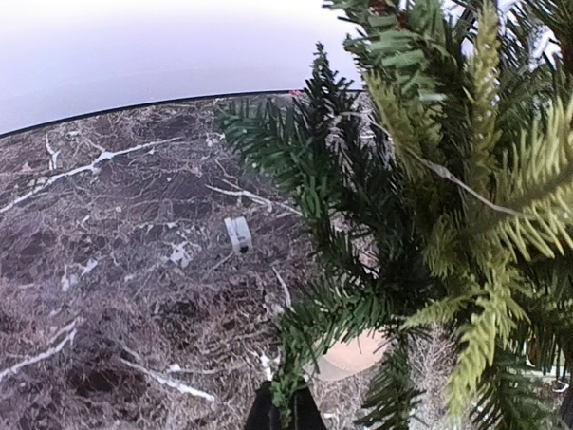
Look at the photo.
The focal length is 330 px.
What is the depth value of pixel (x=96, y=328)? A rough figure will do. Tell me briefly.
Pixel (x=96, y=328) has a depth from the camera of 234 mm.

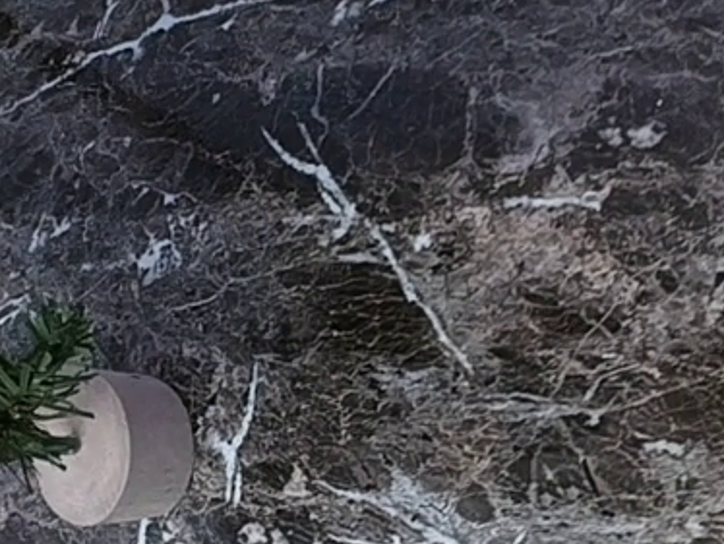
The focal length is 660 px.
What is the depth value of pixel (x=347, y=144)? A rough figure will do. Tell me briefly.
Pixel (x=347, y=144) has a depth from the camera of 323 mm.

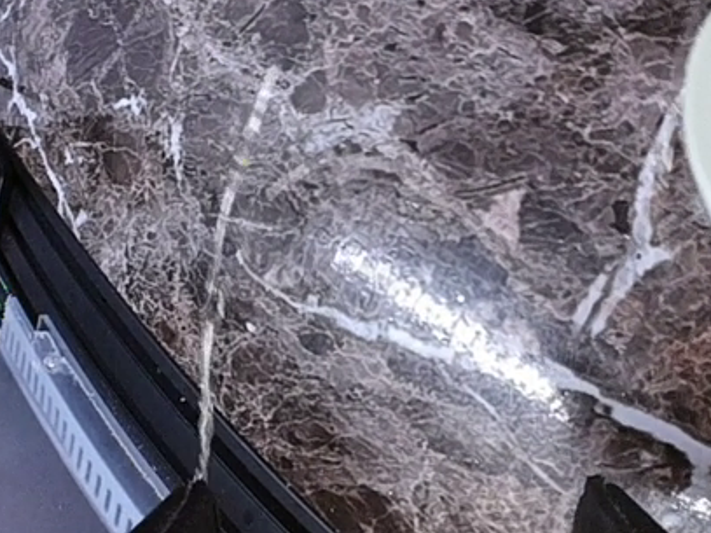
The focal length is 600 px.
What is the depth value of pixel (x=147, y=369)? A rough figure will do. Tell me briefly.
Pixel (x=147, y=369) has a depth from the camera of 266 mm.

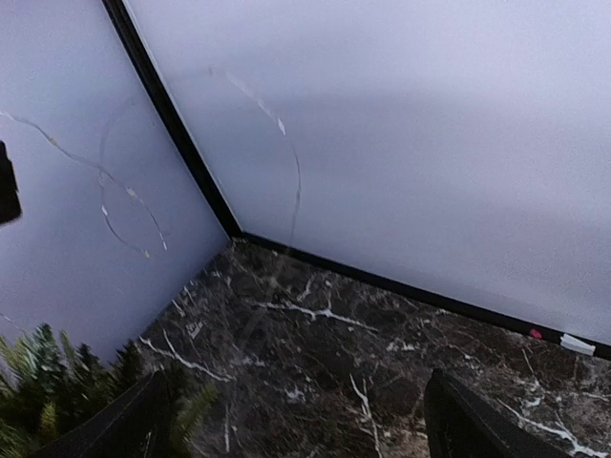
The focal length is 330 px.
What is the depth value of pixel (x=284, y=162)? A rough figure will do. Tell me briefly.
Pixel (x=284, y=162) has a depth from the camera of 570 mm.

